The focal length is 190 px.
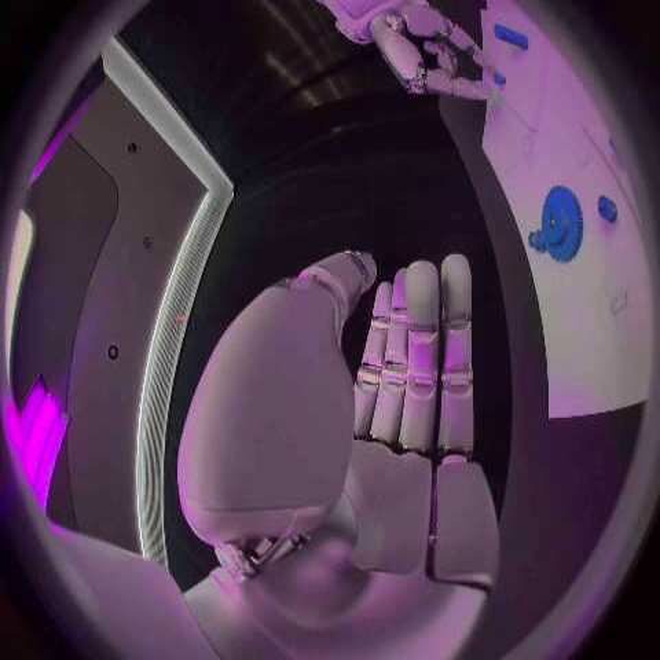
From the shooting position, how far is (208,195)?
4.109ft

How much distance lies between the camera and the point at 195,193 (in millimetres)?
1133
